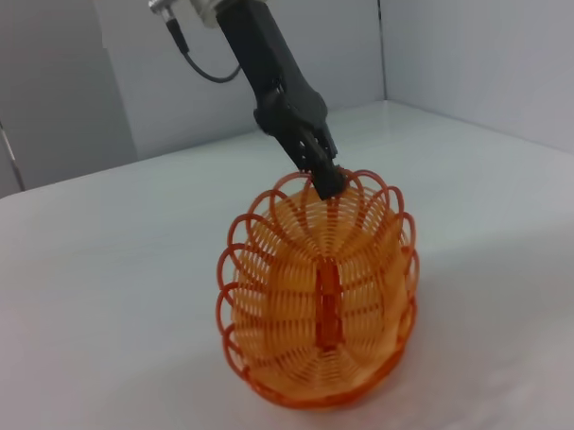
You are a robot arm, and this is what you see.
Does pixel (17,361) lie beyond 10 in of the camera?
yep

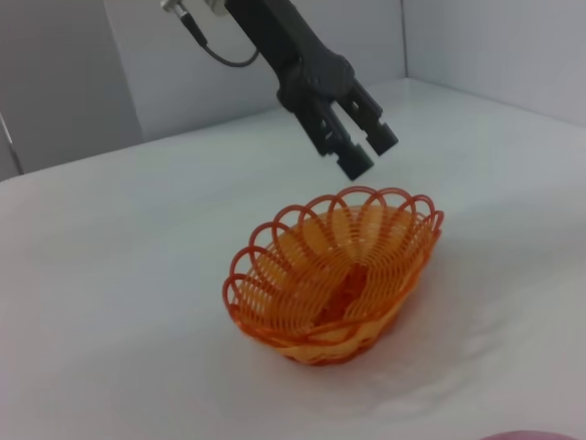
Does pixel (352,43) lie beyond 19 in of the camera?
yep

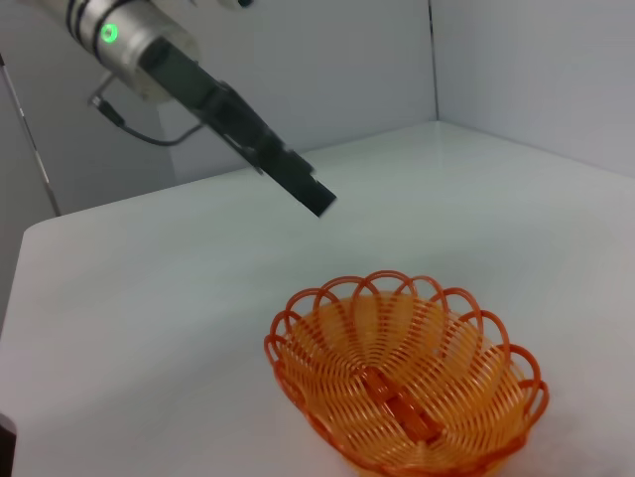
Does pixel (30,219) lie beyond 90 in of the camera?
nope

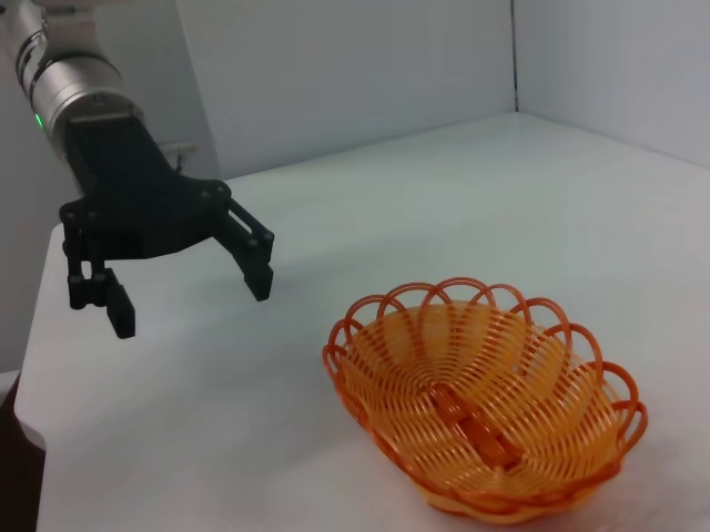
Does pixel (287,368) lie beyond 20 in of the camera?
nope

